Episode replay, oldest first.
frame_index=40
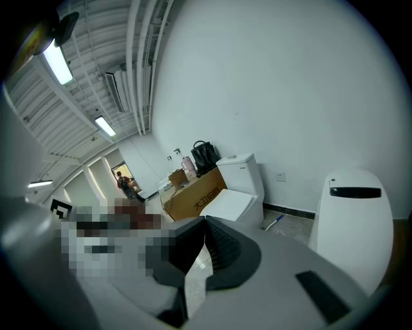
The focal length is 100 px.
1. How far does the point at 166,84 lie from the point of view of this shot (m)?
1.24
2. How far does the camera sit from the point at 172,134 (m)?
2.00
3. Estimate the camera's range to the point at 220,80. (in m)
0.65
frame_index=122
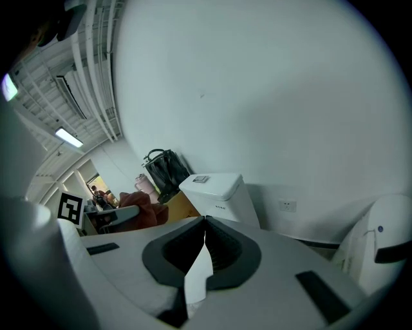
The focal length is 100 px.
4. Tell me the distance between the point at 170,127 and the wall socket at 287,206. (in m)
0.85
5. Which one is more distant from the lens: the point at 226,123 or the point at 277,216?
point at 277,216
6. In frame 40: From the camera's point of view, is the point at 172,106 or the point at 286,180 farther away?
point at 172,106
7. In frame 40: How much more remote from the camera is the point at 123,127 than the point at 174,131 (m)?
0.84
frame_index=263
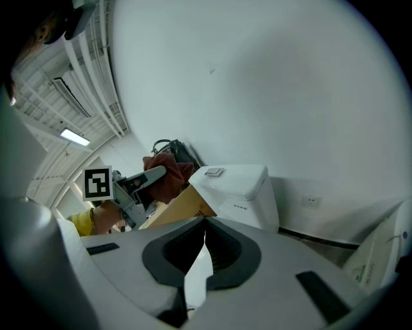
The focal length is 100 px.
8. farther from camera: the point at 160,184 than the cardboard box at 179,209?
No
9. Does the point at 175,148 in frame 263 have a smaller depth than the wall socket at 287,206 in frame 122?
No
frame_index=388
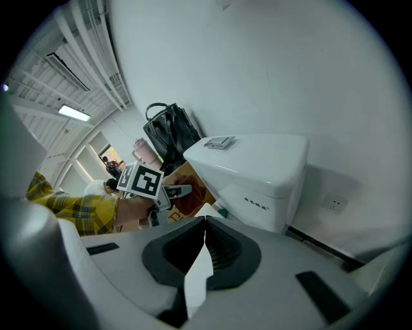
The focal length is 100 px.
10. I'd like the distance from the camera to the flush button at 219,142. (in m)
0.22
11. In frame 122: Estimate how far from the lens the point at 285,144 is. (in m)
0.26
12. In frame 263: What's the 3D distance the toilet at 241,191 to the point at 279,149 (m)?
0.21
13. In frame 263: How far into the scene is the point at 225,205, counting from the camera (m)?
0.35
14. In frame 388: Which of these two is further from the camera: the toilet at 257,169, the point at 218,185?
point at 218,185
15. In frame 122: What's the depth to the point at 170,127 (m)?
0.64
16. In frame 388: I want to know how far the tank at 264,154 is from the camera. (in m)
0.13
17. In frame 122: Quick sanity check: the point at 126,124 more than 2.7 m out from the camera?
No
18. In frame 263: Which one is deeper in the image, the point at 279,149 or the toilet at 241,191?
point at 279,149
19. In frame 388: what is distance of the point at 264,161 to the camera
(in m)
0.12
